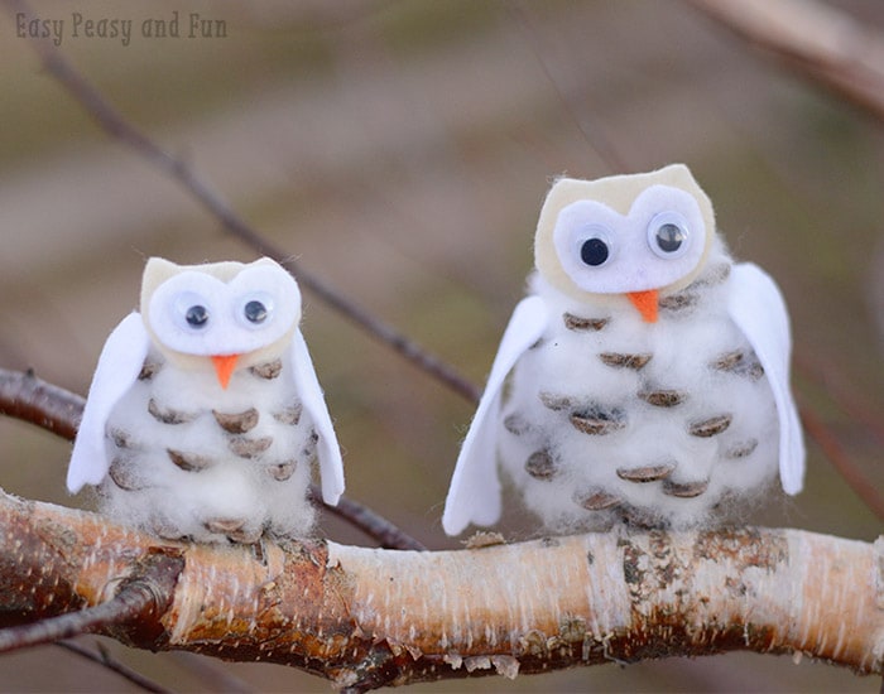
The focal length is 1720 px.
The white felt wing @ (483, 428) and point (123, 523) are 76 mm apart.
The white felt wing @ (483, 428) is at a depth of 357 mm.
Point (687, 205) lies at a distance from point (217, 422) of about 103 mm.
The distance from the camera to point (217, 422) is 337 mm.
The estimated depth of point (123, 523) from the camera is 341 mm.
